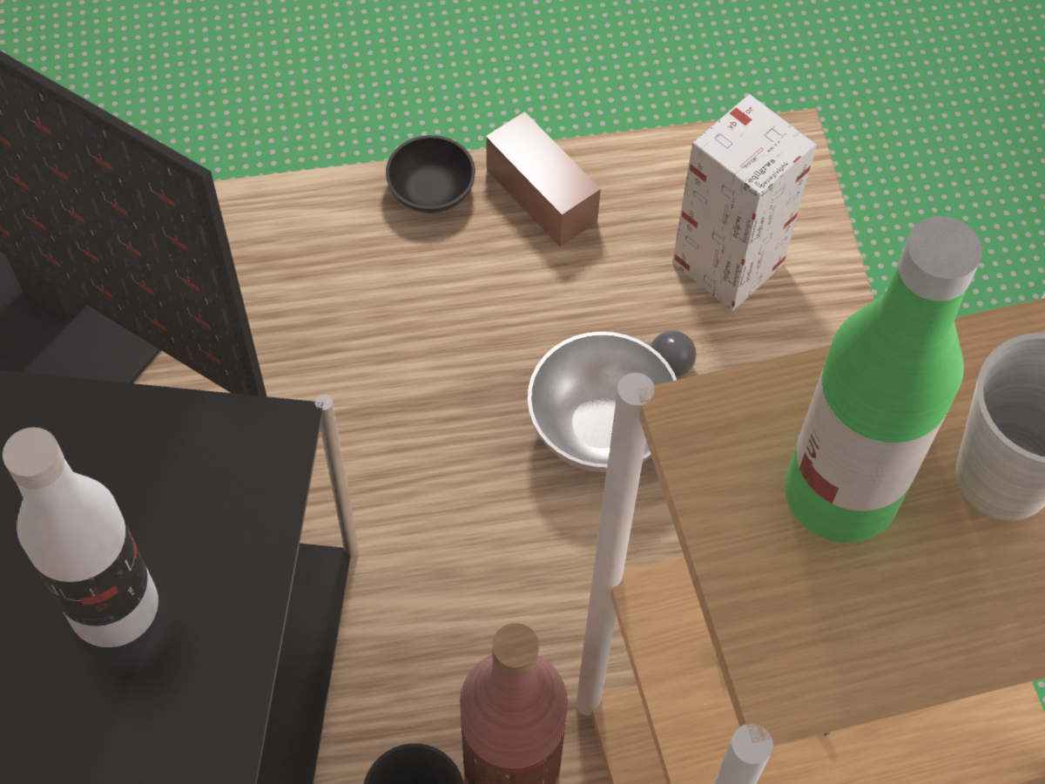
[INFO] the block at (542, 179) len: 0.13 m
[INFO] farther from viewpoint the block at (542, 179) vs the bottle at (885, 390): the block
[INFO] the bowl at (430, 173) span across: 0.08 m
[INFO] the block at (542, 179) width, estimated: 0.06 m
